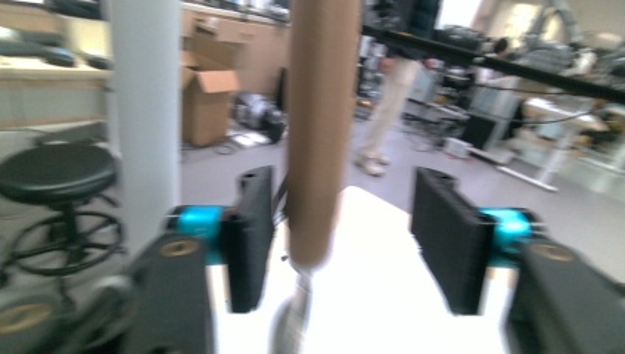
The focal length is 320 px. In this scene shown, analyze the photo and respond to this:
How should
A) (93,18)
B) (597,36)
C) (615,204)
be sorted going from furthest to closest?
(597,36), (615,204), (93,18)

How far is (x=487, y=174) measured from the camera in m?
2.89

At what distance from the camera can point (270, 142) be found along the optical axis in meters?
2.51

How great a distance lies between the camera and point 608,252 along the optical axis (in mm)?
2093

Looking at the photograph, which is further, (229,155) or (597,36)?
(597,36)

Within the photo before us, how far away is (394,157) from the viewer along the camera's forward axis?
110.90 inches

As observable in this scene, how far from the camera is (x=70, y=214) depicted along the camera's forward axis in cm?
99.8

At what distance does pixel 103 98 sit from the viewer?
1722mm

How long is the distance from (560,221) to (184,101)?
111.43 inches

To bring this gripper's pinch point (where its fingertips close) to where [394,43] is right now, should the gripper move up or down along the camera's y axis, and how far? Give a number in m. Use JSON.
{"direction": "up", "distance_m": 0.506}

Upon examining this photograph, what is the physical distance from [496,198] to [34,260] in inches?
109.07

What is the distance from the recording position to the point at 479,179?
2.76 metres

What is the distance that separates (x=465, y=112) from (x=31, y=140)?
384.2cm

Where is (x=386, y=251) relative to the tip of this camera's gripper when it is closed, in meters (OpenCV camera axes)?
(0.132, 0.136, 0.499)

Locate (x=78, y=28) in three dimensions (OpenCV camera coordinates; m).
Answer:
(-0.919, -0.581, 1.246)

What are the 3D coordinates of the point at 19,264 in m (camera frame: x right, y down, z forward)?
(-0.968, 0.291, 1.050)

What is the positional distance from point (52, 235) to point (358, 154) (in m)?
2.04

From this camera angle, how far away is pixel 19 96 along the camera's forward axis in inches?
57.17

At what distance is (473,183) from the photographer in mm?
2644

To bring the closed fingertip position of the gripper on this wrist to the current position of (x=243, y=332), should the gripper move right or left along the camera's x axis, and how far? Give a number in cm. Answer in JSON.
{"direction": "left", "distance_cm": 9.7}

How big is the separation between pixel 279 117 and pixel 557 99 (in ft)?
9.13

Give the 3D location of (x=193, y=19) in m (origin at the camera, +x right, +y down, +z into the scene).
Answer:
(-0.905, -1.193, 2.418)

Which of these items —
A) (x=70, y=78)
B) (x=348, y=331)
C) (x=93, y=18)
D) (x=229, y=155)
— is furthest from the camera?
(x=229, y=155)

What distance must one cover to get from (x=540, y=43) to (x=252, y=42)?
262.1 cm

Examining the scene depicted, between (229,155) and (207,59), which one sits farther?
(207,59)

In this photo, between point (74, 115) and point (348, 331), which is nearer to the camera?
point (348, 331)

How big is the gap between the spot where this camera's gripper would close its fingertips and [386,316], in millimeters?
427
